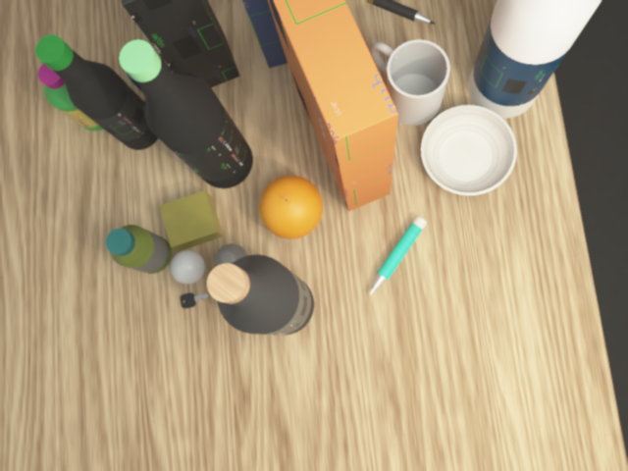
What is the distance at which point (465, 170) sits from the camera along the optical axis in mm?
760

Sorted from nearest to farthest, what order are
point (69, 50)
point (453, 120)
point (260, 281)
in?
point (260, 281) < point (69, 50) < point (453, 120)

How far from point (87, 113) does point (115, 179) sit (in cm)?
14.2

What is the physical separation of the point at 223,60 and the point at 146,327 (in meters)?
0.35

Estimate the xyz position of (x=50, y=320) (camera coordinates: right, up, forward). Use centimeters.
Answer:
(-34.4, -11.1, 78.6)

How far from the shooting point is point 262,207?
72.1cm

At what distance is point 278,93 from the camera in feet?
2.65

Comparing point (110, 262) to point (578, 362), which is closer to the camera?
point (578, 362)

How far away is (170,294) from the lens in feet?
2.54

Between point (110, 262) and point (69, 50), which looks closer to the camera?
point (69, 50)

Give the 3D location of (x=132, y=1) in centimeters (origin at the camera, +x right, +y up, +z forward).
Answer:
(-17.9, 23.2, 59.7)

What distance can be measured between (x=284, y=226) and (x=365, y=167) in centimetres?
14.9

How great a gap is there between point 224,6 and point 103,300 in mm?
434

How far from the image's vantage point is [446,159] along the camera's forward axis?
765mm

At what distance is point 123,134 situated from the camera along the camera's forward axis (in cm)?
75.4

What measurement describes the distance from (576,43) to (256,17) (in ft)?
4.26

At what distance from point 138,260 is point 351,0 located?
0.45 meters

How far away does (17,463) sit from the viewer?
0.76 metres

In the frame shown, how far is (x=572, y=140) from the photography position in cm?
162.9

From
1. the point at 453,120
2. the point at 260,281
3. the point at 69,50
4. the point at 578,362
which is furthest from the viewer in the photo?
the point at 453,120

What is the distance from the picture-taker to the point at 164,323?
77.0 centimetres

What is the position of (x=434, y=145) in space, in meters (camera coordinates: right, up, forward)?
(0.152, 0.114, 0.762)
